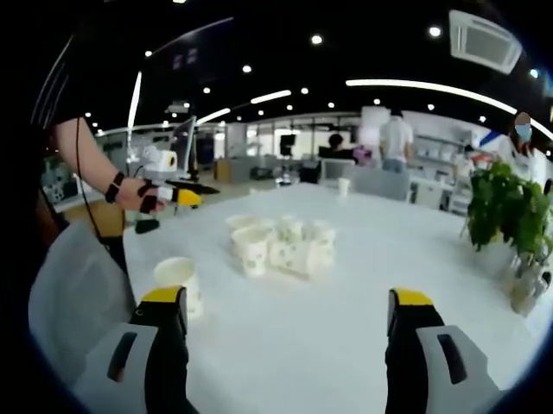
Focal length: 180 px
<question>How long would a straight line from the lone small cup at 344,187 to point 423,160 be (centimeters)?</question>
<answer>432.2cm</answer>
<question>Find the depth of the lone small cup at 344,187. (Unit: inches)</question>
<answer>40.0in</answer>
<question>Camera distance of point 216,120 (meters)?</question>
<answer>5.486m</answer>
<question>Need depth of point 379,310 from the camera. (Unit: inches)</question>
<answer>9.7in</answer>
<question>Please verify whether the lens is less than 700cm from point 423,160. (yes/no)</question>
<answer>yes</answer>
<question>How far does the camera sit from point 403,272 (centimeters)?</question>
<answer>33.4cm</answer>
